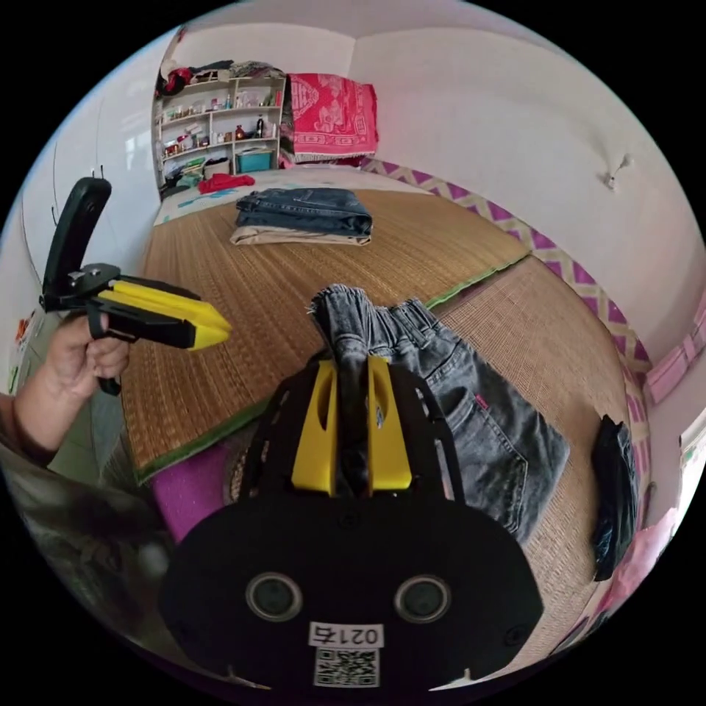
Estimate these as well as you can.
distance between the surface at <261, 371> and the surface at <269, 343>: 5.2 cm
depth reading for the surface at <261, 359>: 28.6 cm
the surface at <261, 371> distance from lens: 27.5 cm
camera range to the surface at <269, 343>: 30.4 cm
nearer of the surface at <223, 417> and the surface at <493, 334>: The surface at <223, 417>
the surface at <437, 283> distance from lens: 50.1 cm
the surface at <226, 233> z-depth: 48.7 cm
